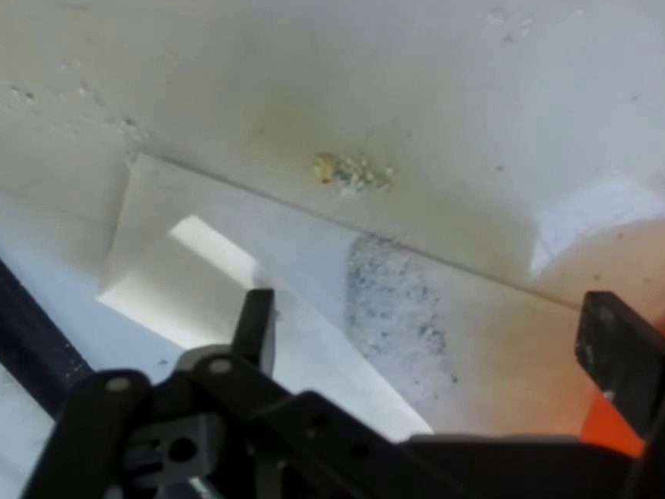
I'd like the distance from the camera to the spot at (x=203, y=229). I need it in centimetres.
About 16.4 cm
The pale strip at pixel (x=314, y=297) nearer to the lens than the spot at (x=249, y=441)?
No
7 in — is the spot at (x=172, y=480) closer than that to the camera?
Yes
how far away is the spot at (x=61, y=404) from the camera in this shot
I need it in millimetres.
About 178 mm
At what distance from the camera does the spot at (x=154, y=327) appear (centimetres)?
About 17.7 cm
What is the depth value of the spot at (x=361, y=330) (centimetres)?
About 18.4 cm
